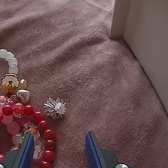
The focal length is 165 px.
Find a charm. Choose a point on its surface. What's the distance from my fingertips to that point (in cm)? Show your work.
Where the fingertips would meet: at (62, 140), depth ~ 12.9 cm
Charm: at (55, 107), depth ~ 14.2 cm
Ahead = object depth - fingertip depth = 14.2 - 12.9 = 1.3 cm
Right of the fingertips ~ -0.5 cm
Down from the fingertips ~ -2.5 cm
Distance = sqrt(ahead**2 + right**2 + down**2) = sqrt(1.3**2 + (-0.5)**2 + (-2.5)**2) = 2.9 cm
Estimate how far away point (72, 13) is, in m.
0.22
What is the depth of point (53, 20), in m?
0.21
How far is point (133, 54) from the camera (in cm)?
18.4
